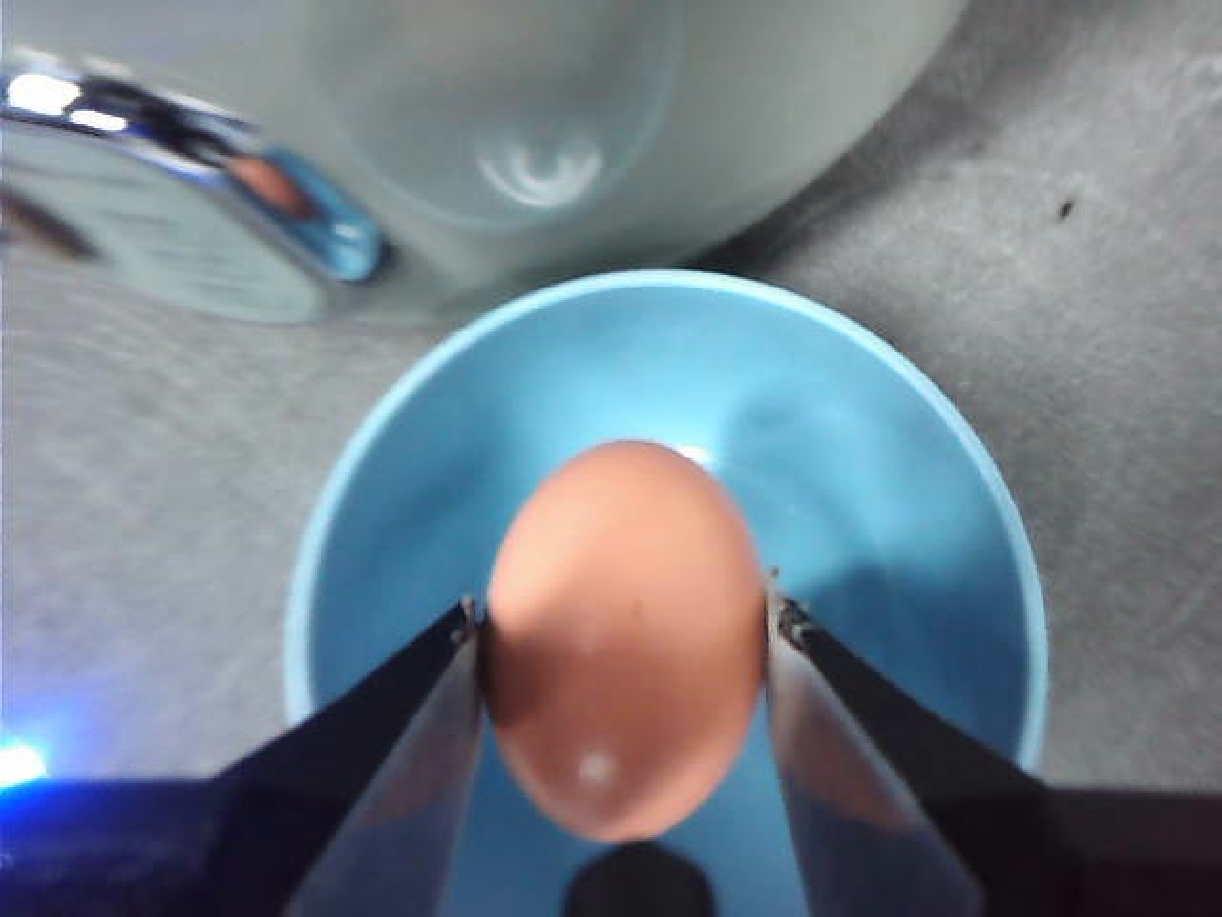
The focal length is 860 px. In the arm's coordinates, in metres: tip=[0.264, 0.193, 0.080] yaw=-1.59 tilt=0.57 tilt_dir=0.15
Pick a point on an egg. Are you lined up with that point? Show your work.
Egg: pixel (623, 640)
Spot straight below the gripper: (633, 662)
Error right in the picture ≈ 0.000 m
Error up in the picture ≈ 0.003 m
Picture right, in the arm's axes = (cos(yaw), sin(yaw)) = (cos(-1.59), sin(-1.59)) = (-0.019, -1.000)
Picture up, in the arm's axes = (-sin(yaw), cos(yaw)) = (1.000, -0.019)
Move = error right · picture right + error up · picture up = 0.000 · (-0.019, -1.000) + 0.003 · (1.000, -0.019) = (0.003, 0.000) m
New position = tip + move = (0.264, 0.193) + (0.003, 0.000) = (0.267, 0.193) m
Length of the move = √(0.003² + 0.000²) = 0.003 m
Lined up (within 0.02 m)? 0.003 < 0.02, so yes
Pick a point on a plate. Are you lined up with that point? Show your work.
Plate: pixel (900, 497)
Spot straight below the gripper: (633, 662)
Error right in the picture ≈ 0.045 m
Error up in the picture ≈ 0.029 m
Picture right, in the arm's axes = (cos(yaw), sin(yaw)) = (cos(-1.59), sin(-1.59)) = (-0.019, -1.000)
Picture up, in the arm's axes = (-sin(yaw), cos(yaw)) = (1.000, -0.019)
Move = error right · picture right + error up · picture up = 0.045 · (-0.019, -1.000) + 0.029 · (1.000, -0.019) = (0.028, -0.046) m
New position = tip + move = (0.264, 0.193) + (0.028, -0.046) = (0.292, 0.147) m
Length of the move = √(0.028² + (-0.046)²) = 0.054 m
Lined up (within 0.02 m)? 0.054 ≥ 0.02, so no
